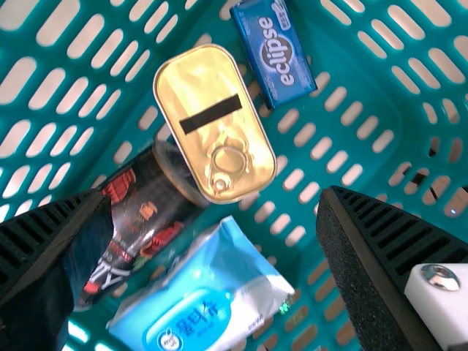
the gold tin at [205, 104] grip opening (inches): 2.2
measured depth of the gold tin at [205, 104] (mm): 185
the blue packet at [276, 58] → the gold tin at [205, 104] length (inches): 2.5
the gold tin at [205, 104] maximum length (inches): 4.0
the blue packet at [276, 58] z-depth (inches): 8.0
